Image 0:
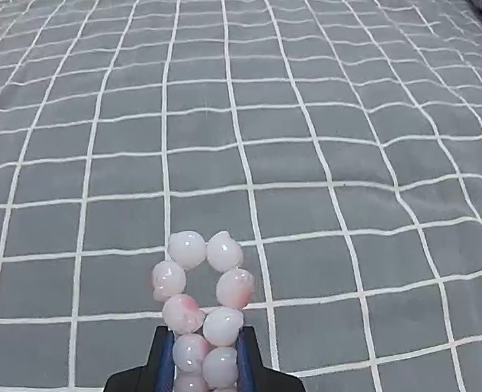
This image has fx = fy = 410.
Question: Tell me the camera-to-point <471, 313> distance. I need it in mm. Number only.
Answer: 201

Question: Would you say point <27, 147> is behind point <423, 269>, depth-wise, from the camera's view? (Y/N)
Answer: Y

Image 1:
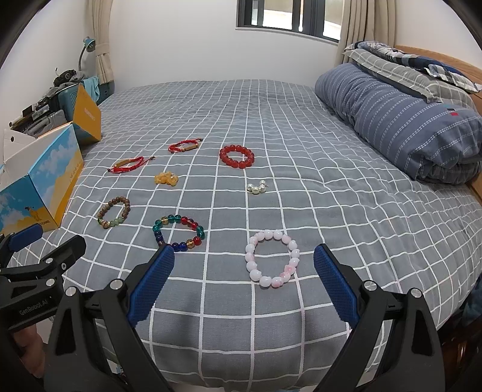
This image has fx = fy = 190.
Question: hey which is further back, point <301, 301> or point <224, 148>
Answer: point <224, 148>

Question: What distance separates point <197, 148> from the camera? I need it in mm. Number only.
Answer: 401

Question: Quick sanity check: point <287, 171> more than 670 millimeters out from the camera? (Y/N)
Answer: N

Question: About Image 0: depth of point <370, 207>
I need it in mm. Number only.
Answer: 242

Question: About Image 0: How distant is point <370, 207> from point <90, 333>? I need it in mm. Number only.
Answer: 174

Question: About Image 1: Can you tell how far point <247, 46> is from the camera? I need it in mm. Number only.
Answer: 909

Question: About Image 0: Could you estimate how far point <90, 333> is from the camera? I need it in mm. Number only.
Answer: 185

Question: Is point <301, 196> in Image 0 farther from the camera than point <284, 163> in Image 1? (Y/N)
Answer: N

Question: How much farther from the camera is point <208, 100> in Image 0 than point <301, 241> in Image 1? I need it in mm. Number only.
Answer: 76

